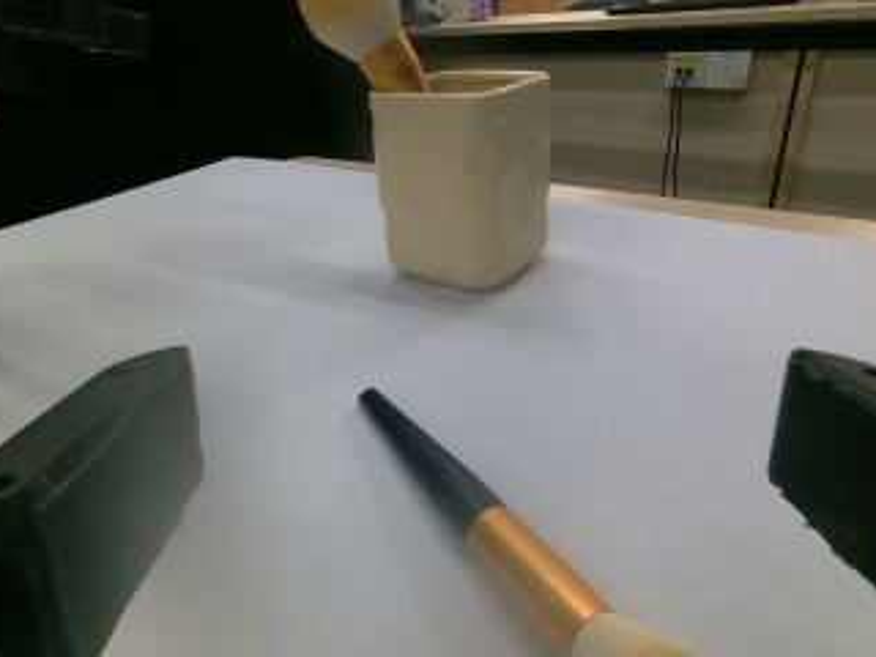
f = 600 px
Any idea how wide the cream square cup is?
About 9.6 centimeters
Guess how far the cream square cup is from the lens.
About 30.0 centimeters
